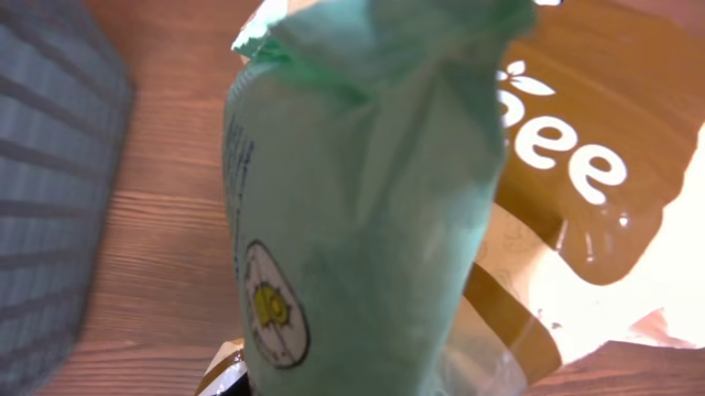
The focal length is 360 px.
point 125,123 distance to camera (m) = 0.398
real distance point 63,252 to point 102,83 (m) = 0.156
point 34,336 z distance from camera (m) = 0.288
